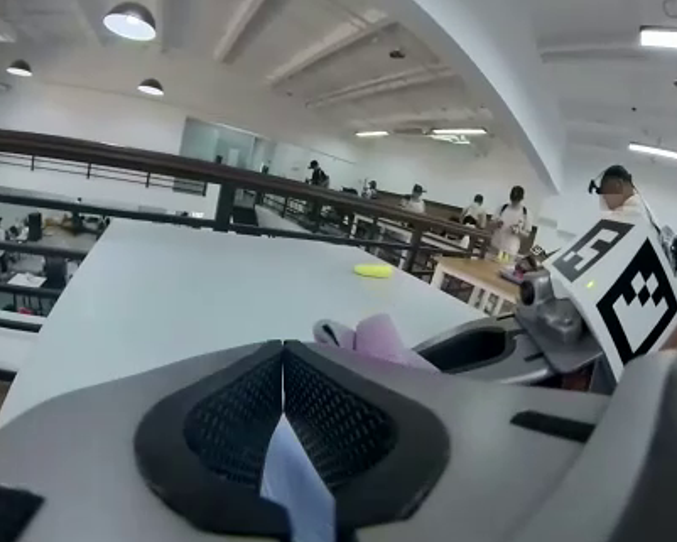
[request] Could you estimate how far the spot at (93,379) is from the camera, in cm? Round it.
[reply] 19
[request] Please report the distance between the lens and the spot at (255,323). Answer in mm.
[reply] 410
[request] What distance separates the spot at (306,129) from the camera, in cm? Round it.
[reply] 607
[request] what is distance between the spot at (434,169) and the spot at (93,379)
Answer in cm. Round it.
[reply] 691
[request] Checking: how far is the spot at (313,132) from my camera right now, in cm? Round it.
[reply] 616
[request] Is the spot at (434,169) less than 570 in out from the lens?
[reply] yep
